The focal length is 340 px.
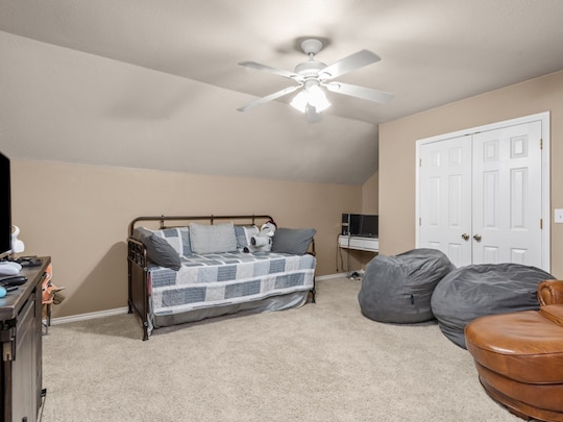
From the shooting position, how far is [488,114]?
11.6 feet

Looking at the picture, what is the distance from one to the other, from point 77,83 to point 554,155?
13.9 feet

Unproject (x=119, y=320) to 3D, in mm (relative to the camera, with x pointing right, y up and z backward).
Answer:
(-1649, -1116, -3510)

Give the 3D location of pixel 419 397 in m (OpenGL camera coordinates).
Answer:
(0.83, -1.12, -2.03)

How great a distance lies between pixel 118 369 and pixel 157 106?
2.36 metres

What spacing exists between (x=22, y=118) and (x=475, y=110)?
4.39 metres

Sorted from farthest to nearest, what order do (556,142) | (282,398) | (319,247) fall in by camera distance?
(319,247) > (556,142) > (282,398)

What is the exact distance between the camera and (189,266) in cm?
327

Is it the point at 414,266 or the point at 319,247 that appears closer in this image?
the point at 414,266

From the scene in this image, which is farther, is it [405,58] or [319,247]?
[319,247]

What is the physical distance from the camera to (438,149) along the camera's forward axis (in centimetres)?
401

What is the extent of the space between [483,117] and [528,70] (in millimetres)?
644

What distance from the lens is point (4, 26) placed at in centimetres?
234

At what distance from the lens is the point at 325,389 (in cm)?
214

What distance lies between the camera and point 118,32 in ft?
7.86

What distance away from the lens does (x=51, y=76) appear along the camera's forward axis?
2.81 m

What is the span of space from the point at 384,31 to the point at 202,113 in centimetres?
207

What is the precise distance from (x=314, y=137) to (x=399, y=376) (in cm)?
319

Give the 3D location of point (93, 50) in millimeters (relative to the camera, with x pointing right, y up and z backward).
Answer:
(-1450, 1237, -2681)

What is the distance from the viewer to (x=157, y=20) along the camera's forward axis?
2228 mm

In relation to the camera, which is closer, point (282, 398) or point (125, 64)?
point (282, 398)

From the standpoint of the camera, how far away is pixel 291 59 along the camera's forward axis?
2786mm

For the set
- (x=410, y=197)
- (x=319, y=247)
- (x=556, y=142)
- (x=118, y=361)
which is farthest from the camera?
(x=319, y=247)
